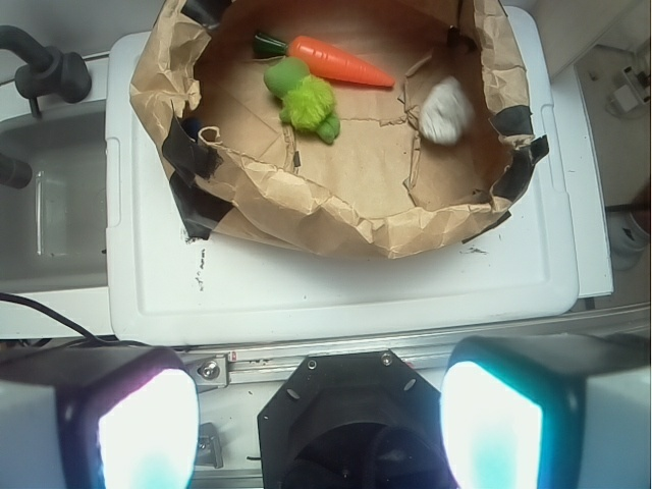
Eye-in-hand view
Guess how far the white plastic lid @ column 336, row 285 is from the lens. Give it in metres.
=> 0.292 m
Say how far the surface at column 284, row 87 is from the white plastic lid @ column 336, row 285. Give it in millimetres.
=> 172 mm
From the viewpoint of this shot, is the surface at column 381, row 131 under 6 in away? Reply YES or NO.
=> NO
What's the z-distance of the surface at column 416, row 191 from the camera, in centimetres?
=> 29.6 cm
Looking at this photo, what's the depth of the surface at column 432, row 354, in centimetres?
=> 29.0 cm
